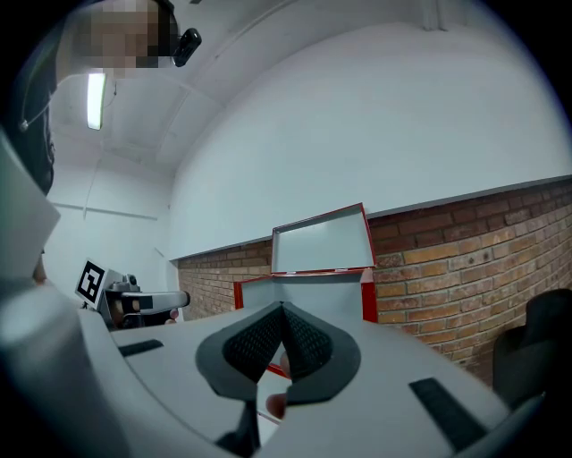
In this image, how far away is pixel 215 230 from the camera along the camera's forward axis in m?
0.895

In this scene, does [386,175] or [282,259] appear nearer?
[386,175]

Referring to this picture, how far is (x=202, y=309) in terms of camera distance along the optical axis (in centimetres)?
121.4

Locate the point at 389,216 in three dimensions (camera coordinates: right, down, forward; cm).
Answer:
(41.0, -4.9, 46.3)

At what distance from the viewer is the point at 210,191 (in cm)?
102.6

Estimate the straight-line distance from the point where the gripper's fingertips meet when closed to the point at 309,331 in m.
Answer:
0.041

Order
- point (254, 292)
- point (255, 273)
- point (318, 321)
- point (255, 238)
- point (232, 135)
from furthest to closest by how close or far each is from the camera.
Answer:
1. point (232, 135)
2. point (255, 273)
3. point (255, 238)
4. point (254, 292)
5. point (318, 321)

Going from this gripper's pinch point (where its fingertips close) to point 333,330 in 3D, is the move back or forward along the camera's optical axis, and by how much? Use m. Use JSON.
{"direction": "back", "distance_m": 0.042}

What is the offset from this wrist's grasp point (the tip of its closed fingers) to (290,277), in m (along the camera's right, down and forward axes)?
(0.018, 0.109, 0.328)

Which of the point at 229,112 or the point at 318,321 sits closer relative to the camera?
the point at 318,321

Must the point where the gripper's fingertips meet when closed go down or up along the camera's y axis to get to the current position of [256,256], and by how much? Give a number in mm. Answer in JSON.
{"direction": "down", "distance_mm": 121}

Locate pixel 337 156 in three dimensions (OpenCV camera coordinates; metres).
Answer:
(0.201, -0.290, 0.479)

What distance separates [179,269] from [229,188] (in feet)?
5.957

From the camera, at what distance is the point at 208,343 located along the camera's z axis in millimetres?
48

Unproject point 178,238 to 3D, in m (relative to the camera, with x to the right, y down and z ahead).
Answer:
(-1.374, 0.116, 1.444)

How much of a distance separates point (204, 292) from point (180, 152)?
7.286 feet

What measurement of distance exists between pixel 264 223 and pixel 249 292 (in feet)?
1.155

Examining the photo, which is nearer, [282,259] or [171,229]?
[282,259]

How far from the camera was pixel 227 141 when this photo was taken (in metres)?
0.999

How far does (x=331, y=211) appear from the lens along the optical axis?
0.446m

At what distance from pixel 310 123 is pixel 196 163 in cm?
152.7

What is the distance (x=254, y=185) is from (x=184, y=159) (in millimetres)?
2158

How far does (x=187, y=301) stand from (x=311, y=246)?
389mm

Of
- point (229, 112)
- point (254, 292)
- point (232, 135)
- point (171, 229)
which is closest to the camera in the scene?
point (254, 292)

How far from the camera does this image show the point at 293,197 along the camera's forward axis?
56.9 centimetres

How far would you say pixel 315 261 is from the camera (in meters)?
0.446

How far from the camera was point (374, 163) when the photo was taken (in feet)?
1.309
